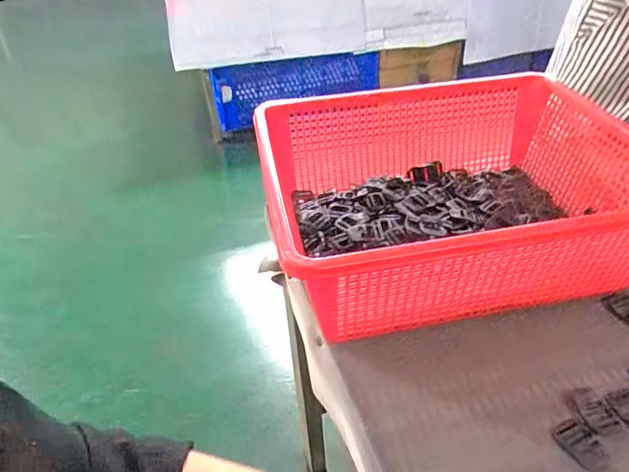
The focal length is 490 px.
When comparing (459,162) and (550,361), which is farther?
(459,162)

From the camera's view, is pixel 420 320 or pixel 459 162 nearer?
pixel 420 320

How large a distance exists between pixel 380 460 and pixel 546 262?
22.0 centimetres

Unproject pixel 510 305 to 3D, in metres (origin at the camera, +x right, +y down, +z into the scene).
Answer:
(0.190, 0.068, 0.467)

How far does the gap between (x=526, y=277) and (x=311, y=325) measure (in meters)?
0.22

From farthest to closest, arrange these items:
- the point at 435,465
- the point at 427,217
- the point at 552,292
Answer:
the point at 427,217 → the point at 552,292 → the point at 435,465

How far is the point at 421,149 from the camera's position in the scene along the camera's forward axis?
67.5cm

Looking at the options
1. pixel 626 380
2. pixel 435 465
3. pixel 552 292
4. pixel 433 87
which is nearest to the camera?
pixel 435 465

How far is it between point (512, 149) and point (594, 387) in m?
0.38

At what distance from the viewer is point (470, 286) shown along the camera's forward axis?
0.43 metres

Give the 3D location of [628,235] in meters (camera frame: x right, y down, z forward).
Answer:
(0.273, -0.001, 0.414)

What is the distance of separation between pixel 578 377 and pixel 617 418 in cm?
4.1

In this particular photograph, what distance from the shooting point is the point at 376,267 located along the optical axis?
374mm

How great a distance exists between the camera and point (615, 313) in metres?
0.47

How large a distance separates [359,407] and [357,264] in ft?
0.39

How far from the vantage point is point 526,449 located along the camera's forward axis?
37.3cm

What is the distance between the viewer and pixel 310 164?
2.277 ft

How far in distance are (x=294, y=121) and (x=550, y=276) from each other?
35.3 centimetres

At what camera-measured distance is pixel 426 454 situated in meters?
0.38

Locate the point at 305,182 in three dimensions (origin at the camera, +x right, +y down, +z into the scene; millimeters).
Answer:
(-12, -79, 720)

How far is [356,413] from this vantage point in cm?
39.1

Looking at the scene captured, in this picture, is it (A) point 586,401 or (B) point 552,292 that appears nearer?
(A) point 586,401

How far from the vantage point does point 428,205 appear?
2.012ft
